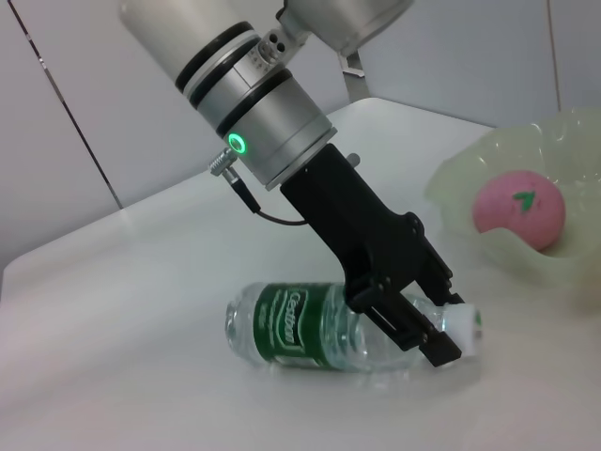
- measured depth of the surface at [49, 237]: 82.4 cm.
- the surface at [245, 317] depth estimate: 40.9 cm.
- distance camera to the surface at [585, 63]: 52.7 cm.
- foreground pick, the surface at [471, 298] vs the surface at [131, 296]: The surface at [471, 298].
